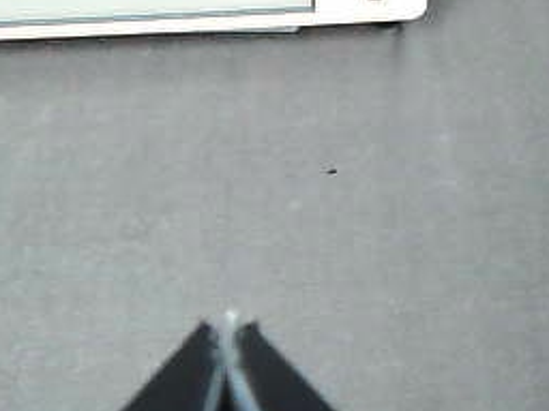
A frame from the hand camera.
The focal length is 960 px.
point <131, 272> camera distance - 50.7 centimeters.
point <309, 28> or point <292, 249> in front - Point <292, 249>.
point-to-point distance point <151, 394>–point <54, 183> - 45.2 centimeters.
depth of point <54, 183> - 54.1 centimeters.
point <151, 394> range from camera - 10.4 centimeters.
